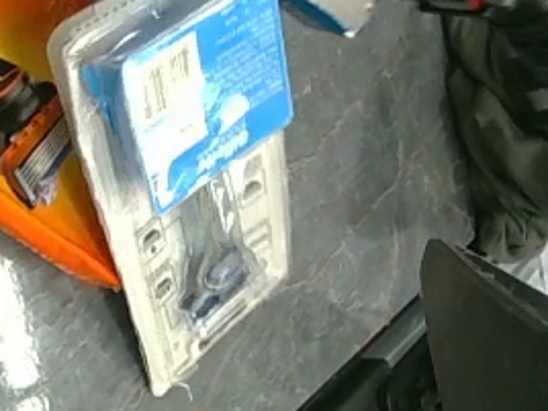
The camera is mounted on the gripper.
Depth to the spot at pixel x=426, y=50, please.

Maybe 68.7 centimetres.

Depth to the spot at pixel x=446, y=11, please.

Maybe 43.6 centimetres.

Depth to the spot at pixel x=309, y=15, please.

Maybe 36.5 centimetres.

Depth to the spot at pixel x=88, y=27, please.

Maybe 27.8 centimetres.

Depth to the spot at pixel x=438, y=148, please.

Maybe 69.5 centimetres.

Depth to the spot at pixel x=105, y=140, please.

Maybe 30.0 centimetres.

